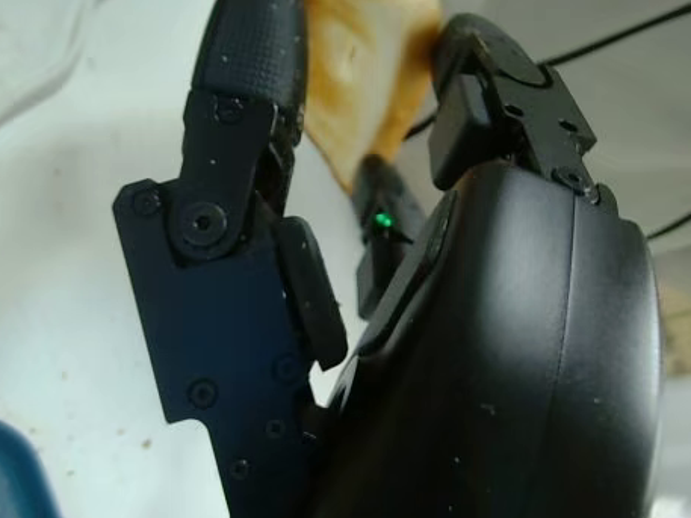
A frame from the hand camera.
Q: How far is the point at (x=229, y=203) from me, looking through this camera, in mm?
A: 77 mm.
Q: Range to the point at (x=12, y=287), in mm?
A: I'd say 211 mm.
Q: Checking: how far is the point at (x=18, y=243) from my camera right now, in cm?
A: 21.9 cm.
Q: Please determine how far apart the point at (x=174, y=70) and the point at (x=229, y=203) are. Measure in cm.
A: That's roughly 31.9 cm.
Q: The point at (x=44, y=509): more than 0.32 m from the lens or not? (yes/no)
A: No
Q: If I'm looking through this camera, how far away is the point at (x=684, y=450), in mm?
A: 3151 mm or so.
